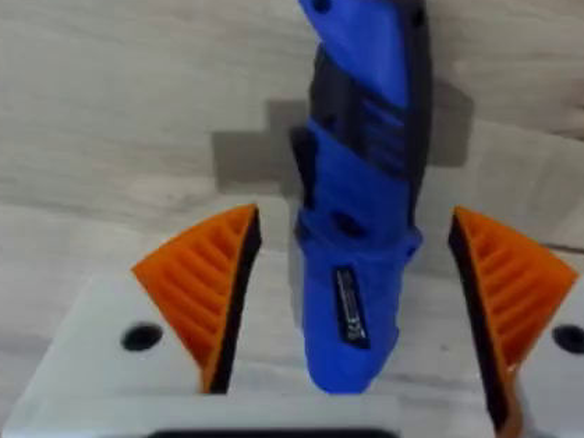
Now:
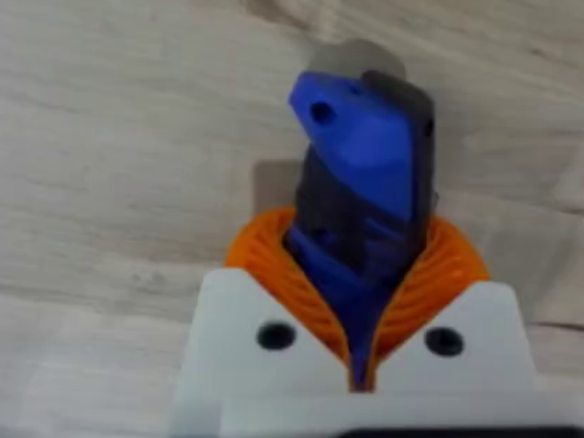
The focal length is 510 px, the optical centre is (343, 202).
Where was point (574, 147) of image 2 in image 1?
[554, 69]
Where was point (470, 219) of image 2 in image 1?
[461, 140]
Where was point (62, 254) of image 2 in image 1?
[102, 174]
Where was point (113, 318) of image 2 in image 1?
[146, 236]
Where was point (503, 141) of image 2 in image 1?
[489, 65]
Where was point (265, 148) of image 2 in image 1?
[277, 73]
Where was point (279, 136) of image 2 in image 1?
[290, 62]
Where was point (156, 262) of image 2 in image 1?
[183, 182]
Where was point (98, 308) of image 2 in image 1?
[133, 227]
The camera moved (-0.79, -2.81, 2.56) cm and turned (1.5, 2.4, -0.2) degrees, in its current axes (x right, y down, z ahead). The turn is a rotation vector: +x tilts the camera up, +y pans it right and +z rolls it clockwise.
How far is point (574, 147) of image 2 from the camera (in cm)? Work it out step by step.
Match in image 1: (554, 69)
Lens distortion: small
Corrected for the turn = (554, 69) rotated by (-1.5, -2.4, 0.2) degrees = (529, 86)
Parallax in y = 86 - 147 = -61 px
Pixels from centre = 86 - 202 = -116 px
Depth = (focal length * move down - pixels from centre * move ahead) / parallax = (510 * (-2.81) - (-116) * 2.56) / (-61) = (-1433.1 - (-296.96)) / (-61) = -1136.14 / (-61) = 18.6 cm
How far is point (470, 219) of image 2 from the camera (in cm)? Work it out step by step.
Match in image 1: (461, 140)
Lens distortion: small
Corrected for the turn = (461, 140) rotated by (-1.5, -2.4, 0.2) degrees = (439, 154)
Parallax in y = 154 - 219 = -65 px
Pixels from centre = 154 - 202 = -48 px
Depth = (focal length * move down - pixels from centre * move ahead) / parallax = (510 * (-2.81) - (-48) * 2.56) / (-65) = (-1433.1 - (-122.88)) / (-65) = -1310.22 / (-65) = 20.2 cm
